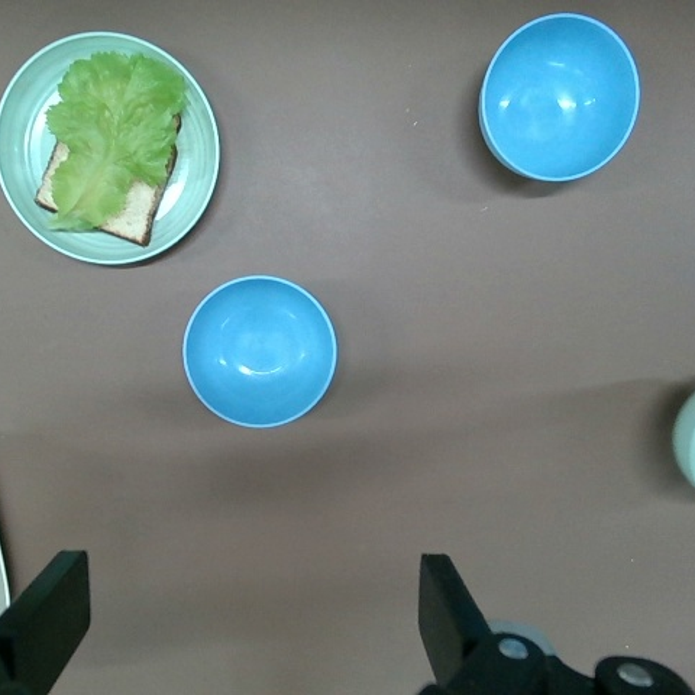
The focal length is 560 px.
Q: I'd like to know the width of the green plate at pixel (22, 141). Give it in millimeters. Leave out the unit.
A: 199
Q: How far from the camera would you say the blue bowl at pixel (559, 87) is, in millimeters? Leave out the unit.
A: 506
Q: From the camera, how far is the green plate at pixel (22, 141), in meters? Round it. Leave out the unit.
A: 0.50
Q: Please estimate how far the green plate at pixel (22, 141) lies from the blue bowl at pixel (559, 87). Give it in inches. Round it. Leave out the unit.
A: 19
